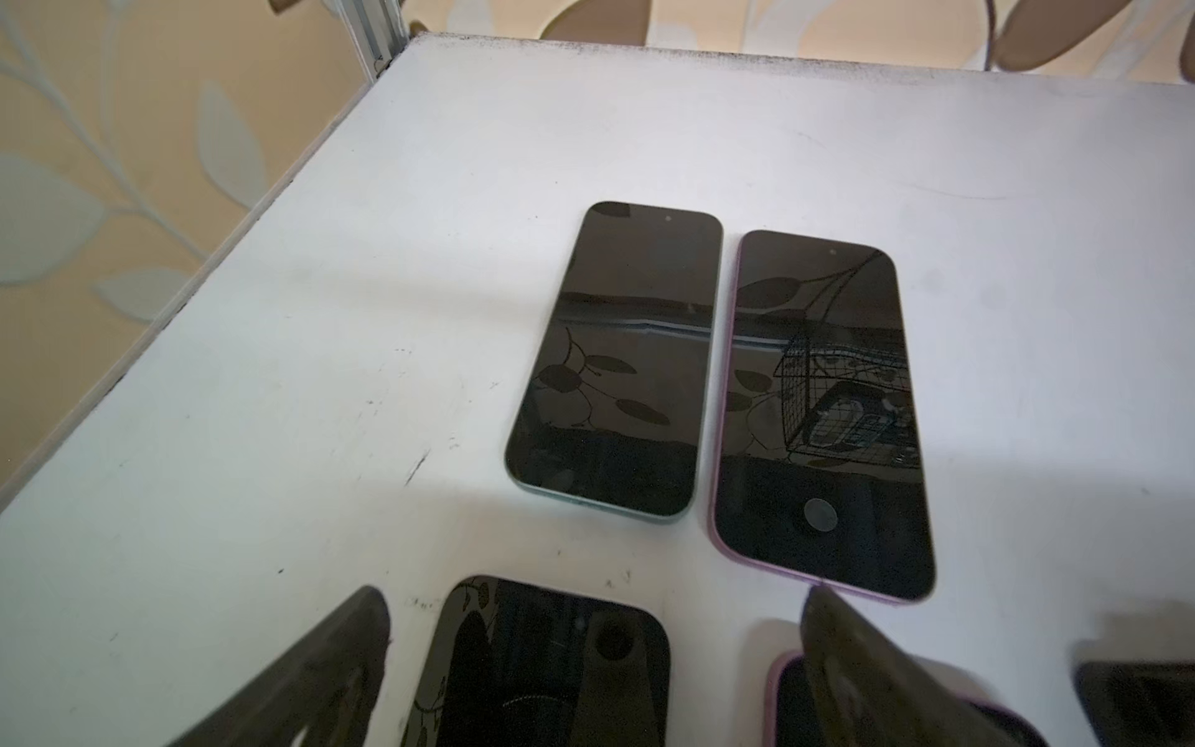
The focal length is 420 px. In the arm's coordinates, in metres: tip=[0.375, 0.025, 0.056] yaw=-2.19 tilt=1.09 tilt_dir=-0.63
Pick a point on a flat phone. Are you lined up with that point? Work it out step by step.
Flat phone: at (537, 666)
Going straight down, the gripper lands at: (595, 627)
Error right in the picture ~ -0.017 m
Error up in the picture ~ -0.009 m
Picture right, in the arm's axes = (cos(yaw), sin(yaw)) = (cos(-2.19), sin(-2.19)) = (-0.580, -0.814)
Picture up, in the arm's axes = (-sin(yaw), cos(yaw)) = (0.814, -0.580)
Move = error right * picture right + error up * picture up = -0.017 * (-0.580, -0.814) + (-0.009) * (0.814, -0.580) = (0.003, 0.019) m
Target = tip + move = (0.375, 0.025) + (0.003, 0.019) = (0.378, 0.044) m
Distance to move = sqrt(0.003**2 + 0.019**2) = 0.019 m
Lined up (within 0.02 m)? 0.019 < 0.02, so yes
